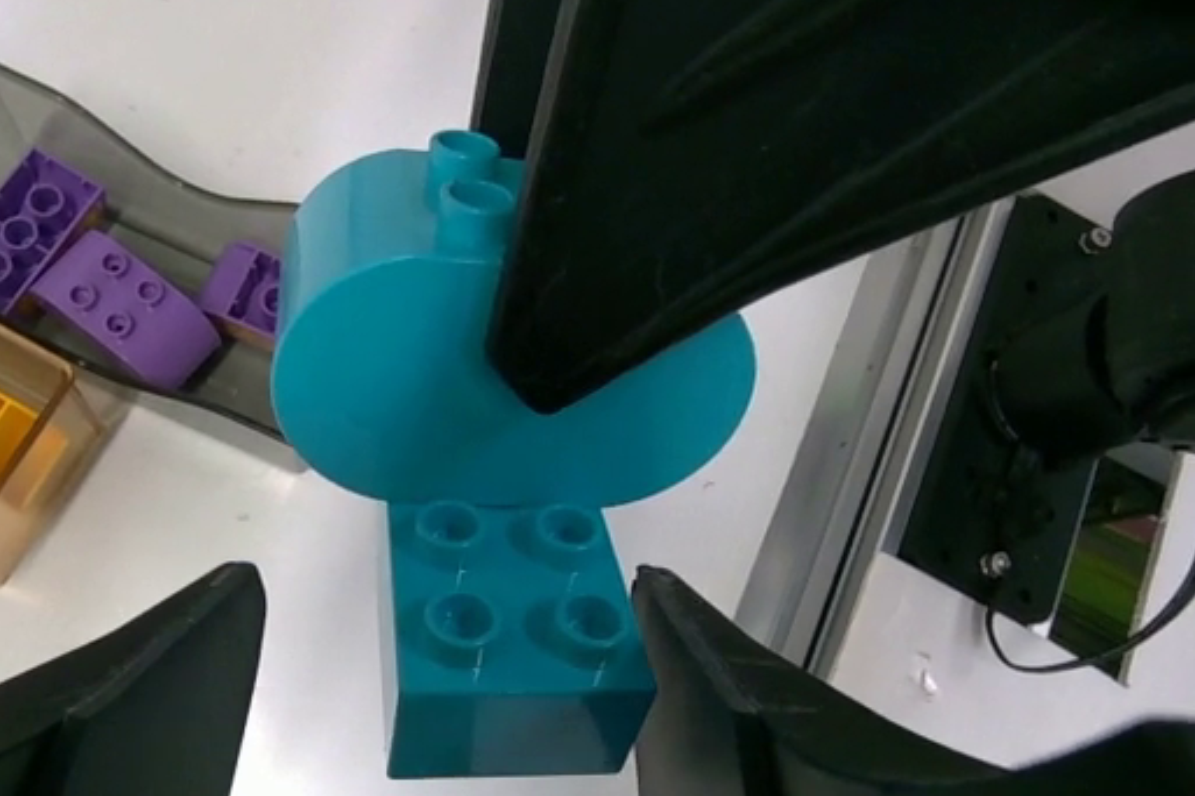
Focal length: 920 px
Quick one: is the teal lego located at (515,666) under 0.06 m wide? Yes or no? yes
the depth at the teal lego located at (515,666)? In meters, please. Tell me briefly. 0.109 m or so.
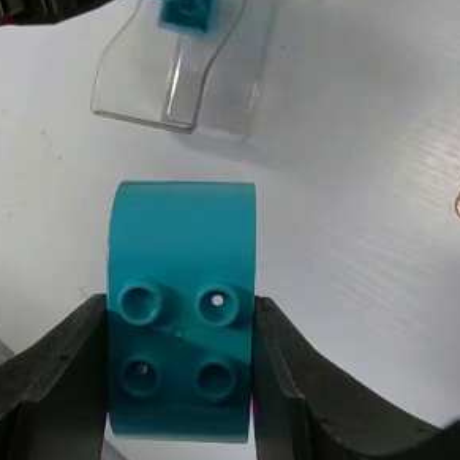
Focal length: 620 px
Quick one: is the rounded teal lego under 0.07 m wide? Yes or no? yes
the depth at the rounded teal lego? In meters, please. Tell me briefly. 0.131 m or so.
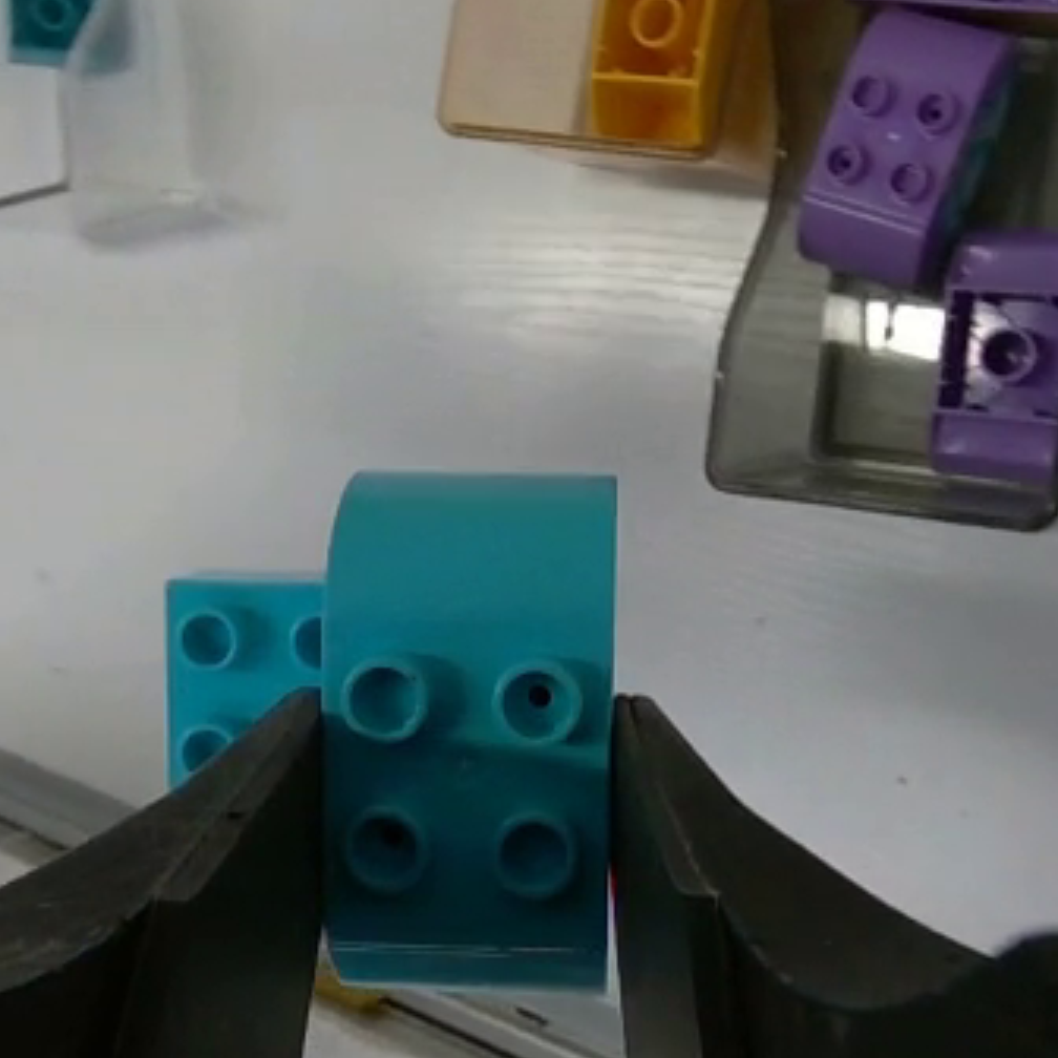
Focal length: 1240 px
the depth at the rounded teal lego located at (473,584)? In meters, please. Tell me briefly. 0.131 m or so.
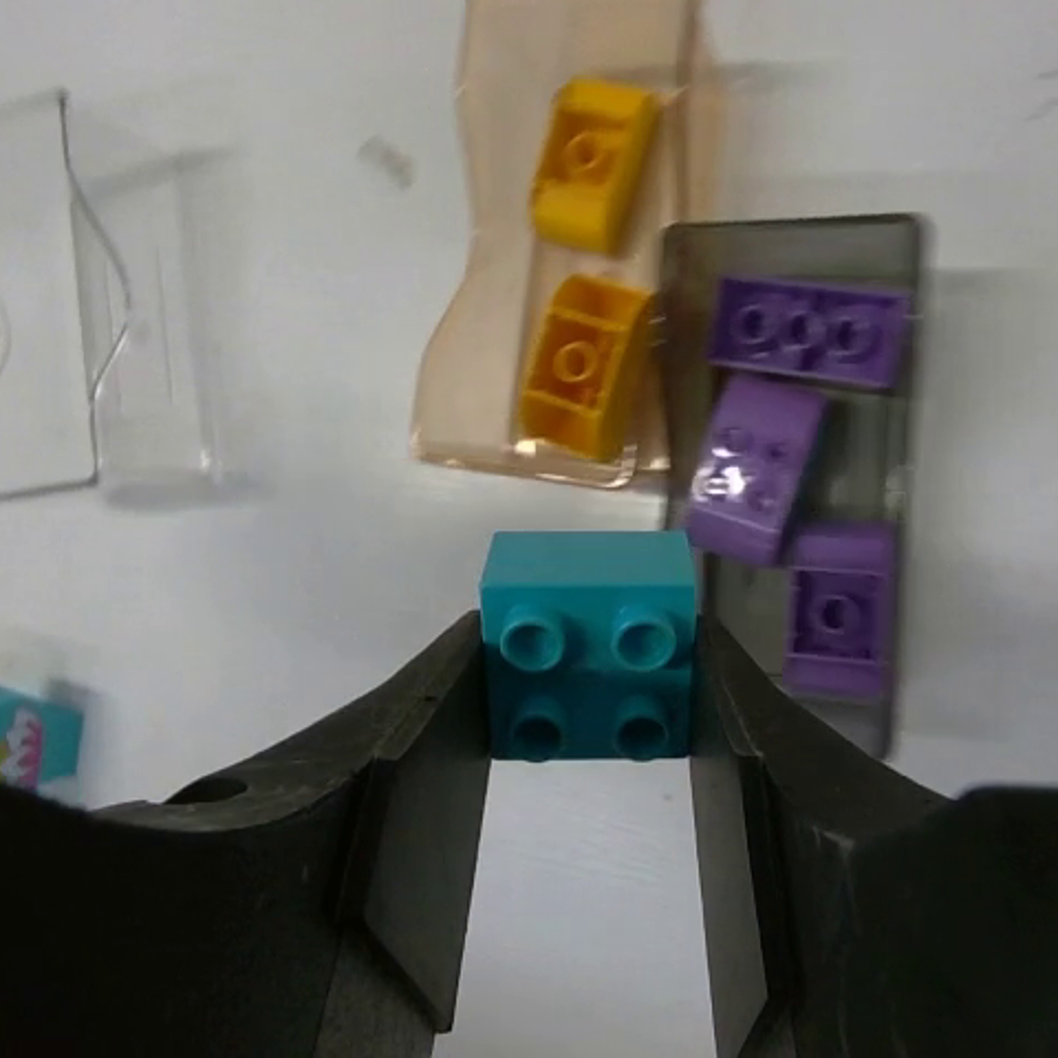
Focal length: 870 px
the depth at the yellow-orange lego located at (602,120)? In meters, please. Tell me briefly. 0.317 m or so.
